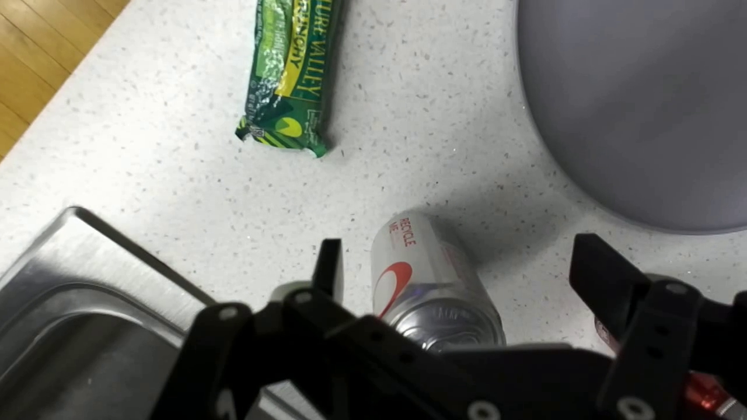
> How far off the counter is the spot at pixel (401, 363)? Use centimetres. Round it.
19 cm
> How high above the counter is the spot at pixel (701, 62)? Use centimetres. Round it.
0 cm
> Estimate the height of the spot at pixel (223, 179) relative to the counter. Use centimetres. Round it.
0 cm
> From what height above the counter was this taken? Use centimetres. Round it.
25 cm
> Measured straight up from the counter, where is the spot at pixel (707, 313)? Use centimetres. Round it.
17 cm
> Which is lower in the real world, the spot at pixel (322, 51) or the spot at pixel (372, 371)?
The spot at pixel (322, 51)
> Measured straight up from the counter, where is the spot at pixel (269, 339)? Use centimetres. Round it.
16 cm
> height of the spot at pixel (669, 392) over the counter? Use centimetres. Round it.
20 cm
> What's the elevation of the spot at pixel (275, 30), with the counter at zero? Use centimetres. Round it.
3 cm
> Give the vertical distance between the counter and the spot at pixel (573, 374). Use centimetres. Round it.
19 cm
